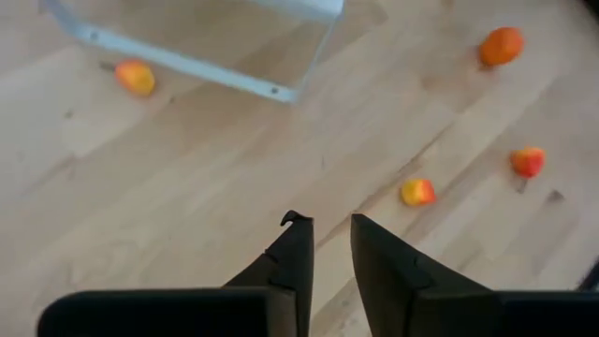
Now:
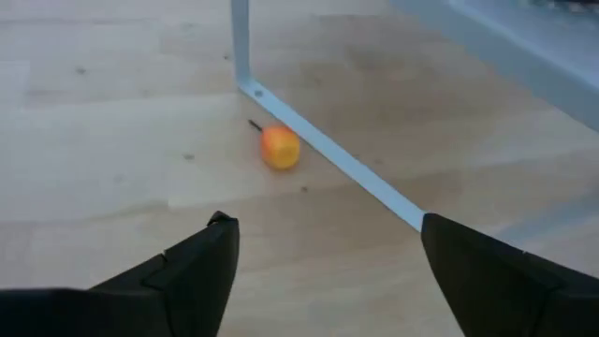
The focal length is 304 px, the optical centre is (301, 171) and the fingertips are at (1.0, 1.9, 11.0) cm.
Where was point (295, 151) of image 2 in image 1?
[149, 76]
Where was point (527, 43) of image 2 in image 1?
out of view
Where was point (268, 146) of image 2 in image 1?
[126, 81]
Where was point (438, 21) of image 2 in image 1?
out of view
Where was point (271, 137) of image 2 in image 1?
[125, 73]
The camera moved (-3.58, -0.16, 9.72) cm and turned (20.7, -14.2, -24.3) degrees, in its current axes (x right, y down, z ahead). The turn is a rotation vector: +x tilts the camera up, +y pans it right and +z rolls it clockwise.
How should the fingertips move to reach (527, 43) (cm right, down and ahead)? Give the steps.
Same point in image 1: out of view, so can't triangulate
Depth by eye ≈ 10.0 cm
Right of the camera = (x - centre x) · depth / focal length = (527 - 301) · 10.0 / 304 = 7.4 cm
Down from the camera = (y - centre y) · depth / focal length = (43 - 171) · 10.0 / 304 = -4.2 cm
From the fingertips = (right, down, depth) - fingertips = (7.4, -4.2, 10.0) - (1.0, 1.9, 11.0) = (6.4, -6.1, -1.0) cm
Would the fingertips close on that exact spot? no
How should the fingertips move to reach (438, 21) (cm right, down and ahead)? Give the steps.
Same point in image 1: out of view, so can't triangulate
Depth by eye ≈ 11.0 cm
Right of the camera = (x - centre x) · depth / focal length = (438 - 301) · 11.0 / 304 = 5.0 cm
Down from the camera = (y - centre y) · depth / focal length = (21 - 171) · 11.0 / 304 = -5.4 cm
From the fingertips = (right, down, depth) - fingertips = (5.0, -5.4, 11.0) - (1.0, 1.9, 11.0) = (4.0, -7.3, 0.0) cm
Would the fingertips close on that exact spot? no
